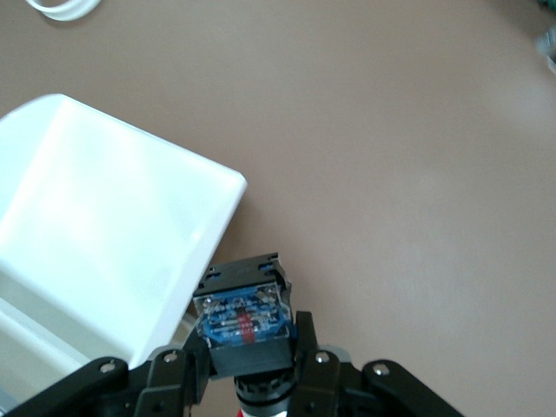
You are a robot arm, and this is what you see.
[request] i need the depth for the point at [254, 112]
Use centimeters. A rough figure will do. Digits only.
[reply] 50
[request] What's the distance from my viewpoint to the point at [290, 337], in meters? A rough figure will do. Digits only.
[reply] 0.13
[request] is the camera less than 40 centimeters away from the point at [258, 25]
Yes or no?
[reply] No.
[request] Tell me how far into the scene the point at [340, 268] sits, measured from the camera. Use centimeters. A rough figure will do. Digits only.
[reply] 45
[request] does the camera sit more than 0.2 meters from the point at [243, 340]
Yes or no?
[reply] No.
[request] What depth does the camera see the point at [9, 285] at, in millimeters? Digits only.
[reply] 381
